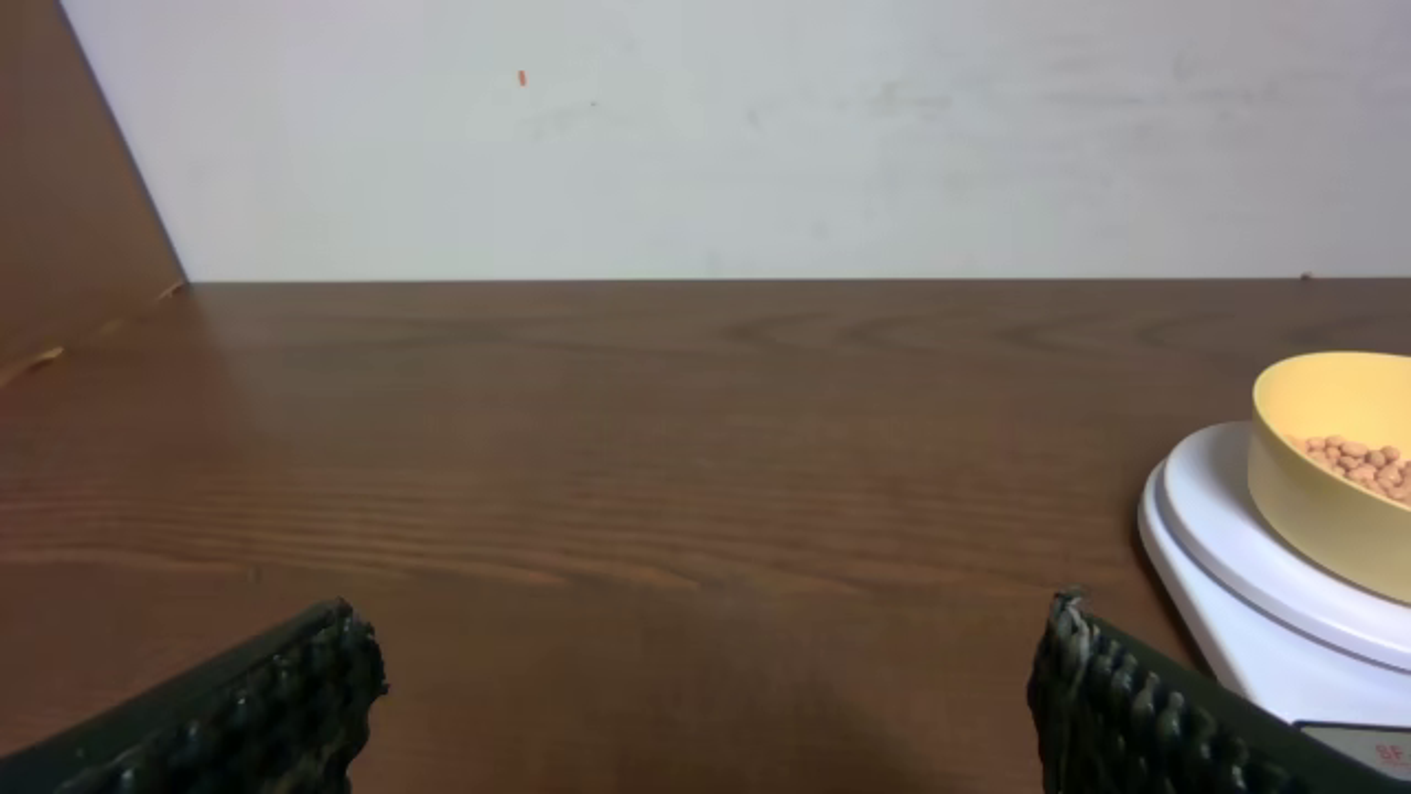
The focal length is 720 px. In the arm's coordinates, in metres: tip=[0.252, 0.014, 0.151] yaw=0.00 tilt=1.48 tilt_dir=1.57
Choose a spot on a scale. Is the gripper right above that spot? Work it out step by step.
Scale: at (1301, 638)
Going straight down, the gripper lands: below the picture
Gap right in the picture ≈ 0.205 m
Gap up in the picture ≈ 0.108 m
Picture right, in the arm's axes = (cos(yaw), sin(yaw)) = (cos(0.00), sin(0.00)) = (1.000, 0.000)
Picture up, in the arm's axes = (-sin(yaw), cos(yaw)) = (0.000, 1.000)
Move = gap right · picture right + gap up · picture up = 0.205 · (1.000, 0.000) + 0.108 · (0.000, 1.000) = (0.205, 0.108) m
New position = tip + move = (0.252, 0.014) + (0.205, 0.108) = (0.457, 0.122) m
Length of the move = √(0.205² + 0.108²) = 0.232 m
Lined up (within 0.02 m)? 0.232 ≥ 0.02, so no
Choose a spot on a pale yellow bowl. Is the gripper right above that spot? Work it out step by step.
Pale yellow bowl: at (1326, 393)
Going straight down, the gripper lands: below the picture
Gap right in the picture ≈ 0.260 m
Gap up in the picture ≈ 0.197 m
Picture right, in the arm's axes = (cos(yaw), sin(yaw)) = (cos(0.00), sin(0.00)) = (1.000, 0.000)
Picture up, in the arm's axes = (-sin(yaw), cos(yaw)) = (0.000, 1.000)
Move = gap right · picture right + gap up · picture up = 0.260 · (1.000, 0.000) + 0.197 · (0.000, 1.000) = (0.260, 0.197) m
New position = tip + move = (0.252, 0.014) + (0.260, 0.197) = (0.512, 0.211) m
Length of the move = √(0.260² + 0.197²) = 0.326 m
Lined up (within 0.02 m)? 0.326 ≥ 0.02, so no
